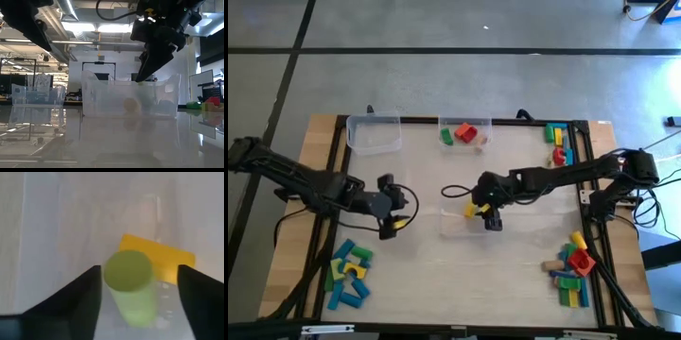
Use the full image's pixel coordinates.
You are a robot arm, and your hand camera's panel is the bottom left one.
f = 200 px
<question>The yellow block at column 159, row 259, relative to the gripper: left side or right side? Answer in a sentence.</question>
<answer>The side of the gripper that the yellow block at column 159, row 259 is on is the right.</answer>
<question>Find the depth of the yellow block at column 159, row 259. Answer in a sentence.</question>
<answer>Relative to the camera, the yellow block at column 159, row 259 sits at a depth of 0.16 metres.</answer>
